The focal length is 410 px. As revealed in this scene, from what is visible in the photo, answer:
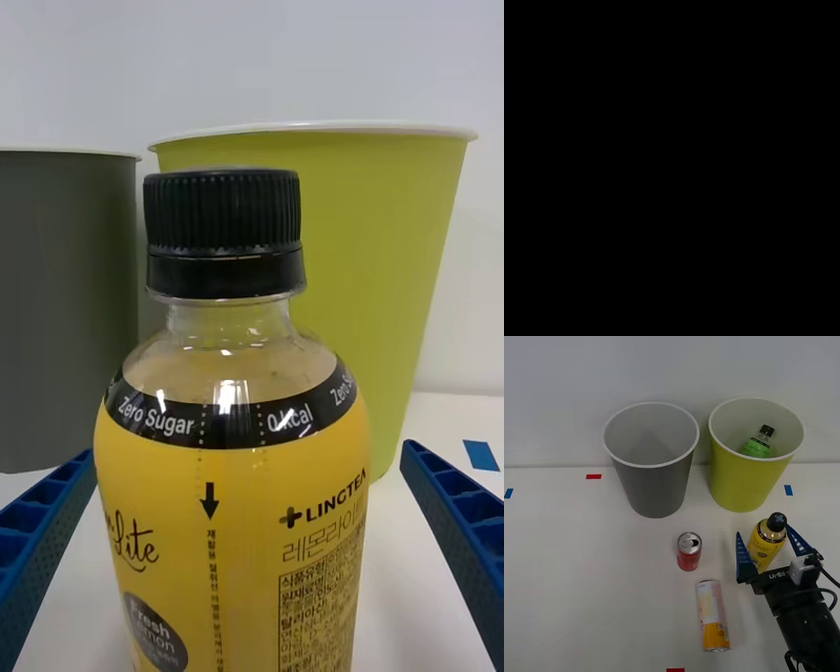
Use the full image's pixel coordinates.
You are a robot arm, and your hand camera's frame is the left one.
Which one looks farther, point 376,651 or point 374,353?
point 374,353

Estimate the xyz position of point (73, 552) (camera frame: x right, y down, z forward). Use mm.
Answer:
(-108, 131, 247)

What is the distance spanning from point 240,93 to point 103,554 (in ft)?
1.182

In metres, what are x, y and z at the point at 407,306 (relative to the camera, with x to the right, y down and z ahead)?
(0.093, -0.018, 0.243)

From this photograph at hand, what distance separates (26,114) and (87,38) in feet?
0.293

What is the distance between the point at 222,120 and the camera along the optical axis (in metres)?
0.356

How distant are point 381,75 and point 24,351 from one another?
340 millimetres

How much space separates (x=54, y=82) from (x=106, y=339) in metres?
0.245

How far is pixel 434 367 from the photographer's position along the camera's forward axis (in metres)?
0.415

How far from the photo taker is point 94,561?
24.1 centimetres

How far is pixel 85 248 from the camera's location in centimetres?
28.3

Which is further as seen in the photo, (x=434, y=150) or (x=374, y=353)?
(x=374, y=353)

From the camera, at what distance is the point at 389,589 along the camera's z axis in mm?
220

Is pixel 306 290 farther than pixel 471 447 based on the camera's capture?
No

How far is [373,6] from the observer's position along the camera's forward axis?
1.005ft

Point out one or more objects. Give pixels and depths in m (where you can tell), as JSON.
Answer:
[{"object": "yellow-label plastic bottle", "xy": [236, 483]}, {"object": "gray bin", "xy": [63, 305], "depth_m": 0.285}, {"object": "light green bin", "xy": [358, 274], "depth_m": 0.220}]

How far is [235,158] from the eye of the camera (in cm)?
19.9

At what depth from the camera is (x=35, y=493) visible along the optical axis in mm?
122
